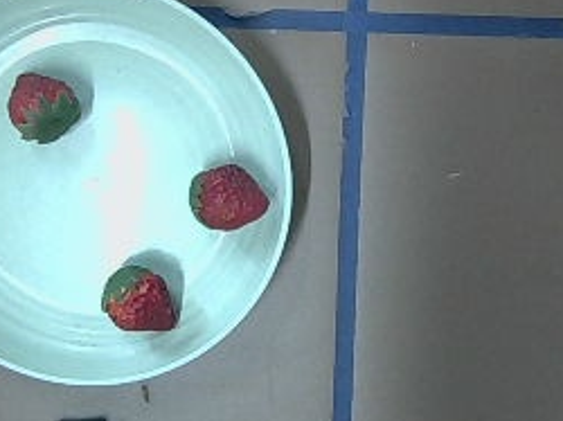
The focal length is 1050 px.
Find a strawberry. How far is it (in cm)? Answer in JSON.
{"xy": [46, 111], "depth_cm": 48.4}
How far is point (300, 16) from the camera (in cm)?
50.5
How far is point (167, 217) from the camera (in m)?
0.518
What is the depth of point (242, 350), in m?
0.535
